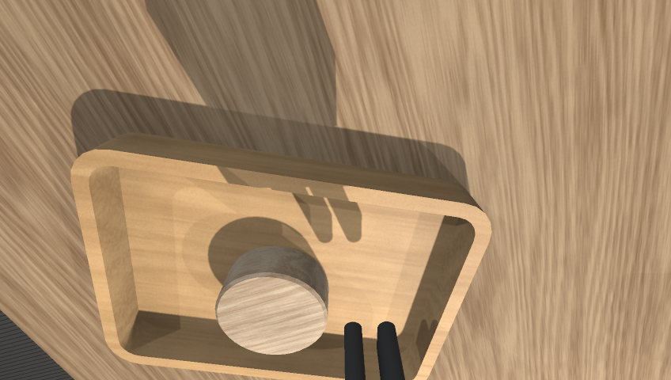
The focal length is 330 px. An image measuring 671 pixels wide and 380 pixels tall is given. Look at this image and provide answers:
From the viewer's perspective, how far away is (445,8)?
0.381ft

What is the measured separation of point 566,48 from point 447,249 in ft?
0.31

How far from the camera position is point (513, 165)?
0.14m

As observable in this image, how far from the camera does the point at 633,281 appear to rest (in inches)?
6.73

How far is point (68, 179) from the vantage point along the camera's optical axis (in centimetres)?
14.7

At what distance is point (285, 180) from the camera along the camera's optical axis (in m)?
0.12

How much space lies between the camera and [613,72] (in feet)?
0.41

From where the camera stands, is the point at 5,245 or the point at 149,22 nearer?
the point at 149,22

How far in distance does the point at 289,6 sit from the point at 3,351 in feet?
5.76

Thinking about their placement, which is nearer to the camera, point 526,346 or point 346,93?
point 346,93

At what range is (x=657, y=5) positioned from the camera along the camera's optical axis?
115 millimetres

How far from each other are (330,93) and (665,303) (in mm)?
214

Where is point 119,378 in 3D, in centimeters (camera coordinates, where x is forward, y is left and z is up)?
(20.9, 13.9, -12.1)

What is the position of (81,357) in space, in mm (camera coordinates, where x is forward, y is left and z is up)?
(200, 157, -103)

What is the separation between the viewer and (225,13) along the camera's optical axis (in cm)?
11.7

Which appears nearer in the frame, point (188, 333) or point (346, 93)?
point (346, 93)

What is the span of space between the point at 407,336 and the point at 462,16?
0.532ft

